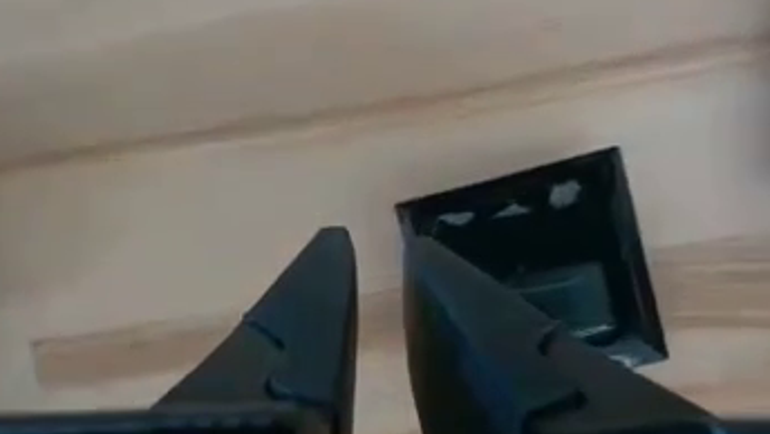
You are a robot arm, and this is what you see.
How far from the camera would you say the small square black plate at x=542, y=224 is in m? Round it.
0.20 m

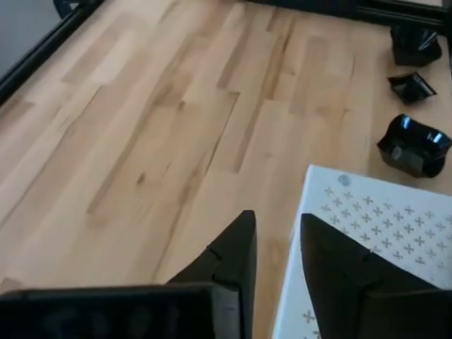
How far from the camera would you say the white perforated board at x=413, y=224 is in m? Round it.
0.23 m

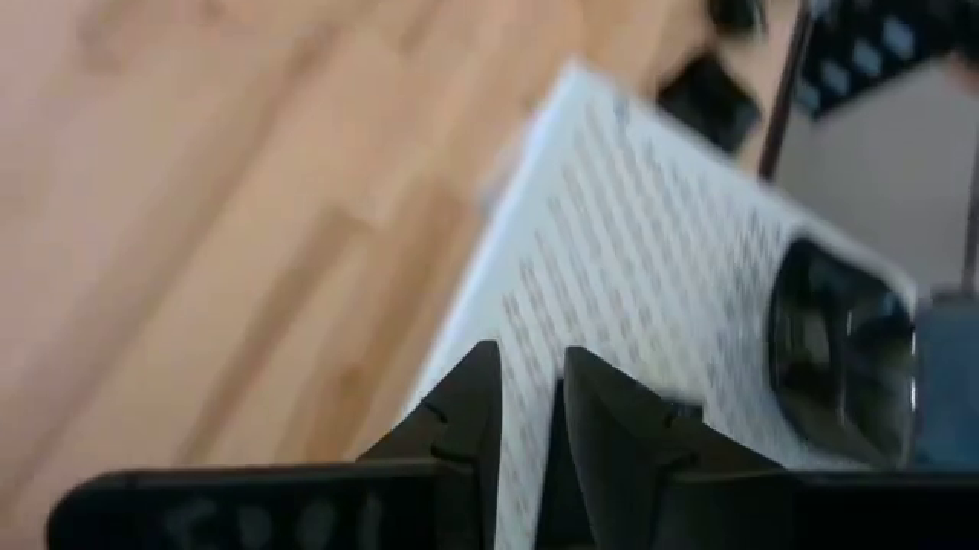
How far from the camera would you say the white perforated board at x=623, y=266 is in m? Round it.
0.21 m

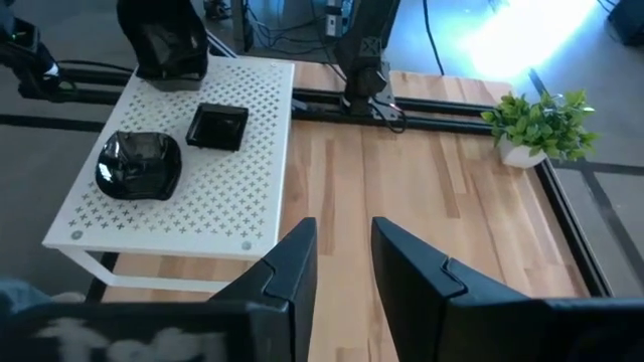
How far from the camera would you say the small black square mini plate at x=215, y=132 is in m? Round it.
0.40 m

